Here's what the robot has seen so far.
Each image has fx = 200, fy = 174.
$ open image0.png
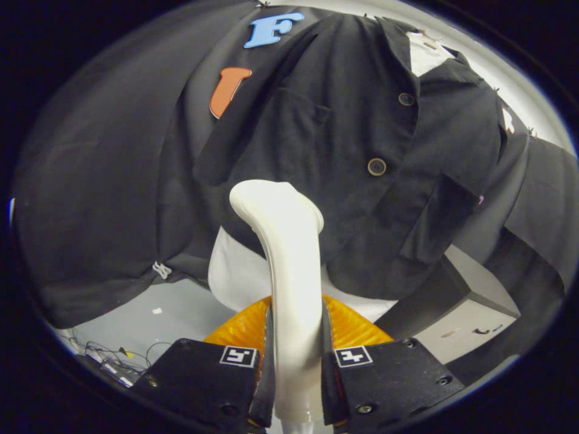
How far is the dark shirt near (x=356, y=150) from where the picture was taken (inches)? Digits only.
8.2
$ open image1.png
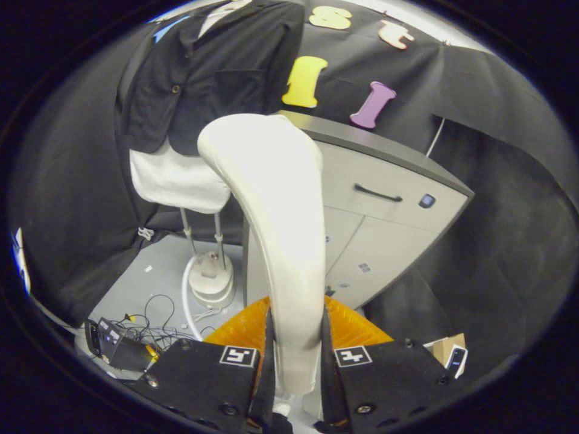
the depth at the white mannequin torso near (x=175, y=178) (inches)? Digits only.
16.6
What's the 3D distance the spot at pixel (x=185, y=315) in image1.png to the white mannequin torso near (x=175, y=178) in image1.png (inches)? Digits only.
37.2
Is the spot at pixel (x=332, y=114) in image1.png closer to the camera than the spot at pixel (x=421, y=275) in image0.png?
no
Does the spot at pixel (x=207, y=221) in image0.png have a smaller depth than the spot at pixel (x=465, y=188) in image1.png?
no
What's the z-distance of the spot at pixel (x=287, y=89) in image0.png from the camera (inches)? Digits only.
7.5
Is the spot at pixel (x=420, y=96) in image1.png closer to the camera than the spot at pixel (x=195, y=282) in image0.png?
yes
